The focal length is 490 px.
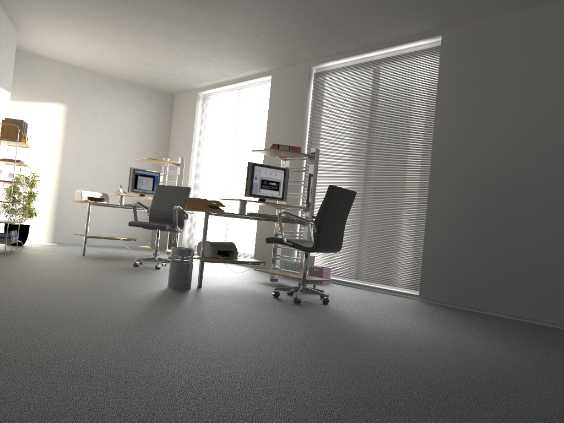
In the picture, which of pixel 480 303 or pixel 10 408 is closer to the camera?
pixel 10 408

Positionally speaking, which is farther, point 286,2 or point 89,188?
point 89,188

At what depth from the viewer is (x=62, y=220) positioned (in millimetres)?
8115

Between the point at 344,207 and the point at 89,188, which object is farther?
the point at 89,188

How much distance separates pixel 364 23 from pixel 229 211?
146 inches

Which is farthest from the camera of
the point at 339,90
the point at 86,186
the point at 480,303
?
the point at 86,186

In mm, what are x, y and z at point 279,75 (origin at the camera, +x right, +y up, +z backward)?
(-37, 2027, -7293)

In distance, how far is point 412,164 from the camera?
5588mm

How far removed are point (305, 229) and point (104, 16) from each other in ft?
11.7

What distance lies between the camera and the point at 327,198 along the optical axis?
418 centimetres

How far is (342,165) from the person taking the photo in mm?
6346

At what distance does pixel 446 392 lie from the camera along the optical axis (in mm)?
2117

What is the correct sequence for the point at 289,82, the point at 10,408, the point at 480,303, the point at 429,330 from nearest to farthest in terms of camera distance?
1. the point at 10,408
2. the point at 429,330
3. the point at 480,303
4. the point at 289,82

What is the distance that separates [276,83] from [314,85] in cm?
74

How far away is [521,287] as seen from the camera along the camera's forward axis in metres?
4.55

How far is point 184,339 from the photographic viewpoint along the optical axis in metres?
2.60

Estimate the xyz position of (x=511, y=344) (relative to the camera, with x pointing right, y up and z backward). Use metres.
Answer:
(1.57, -0.91, -3.33)

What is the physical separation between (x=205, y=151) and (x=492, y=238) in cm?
549

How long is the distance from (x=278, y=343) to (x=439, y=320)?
1906mm

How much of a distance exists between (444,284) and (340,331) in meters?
2.31

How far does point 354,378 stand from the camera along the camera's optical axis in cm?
220

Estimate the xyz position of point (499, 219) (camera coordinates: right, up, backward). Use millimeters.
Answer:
(2116, -78, -4757)

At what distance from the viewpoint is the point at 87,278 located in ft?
14.8
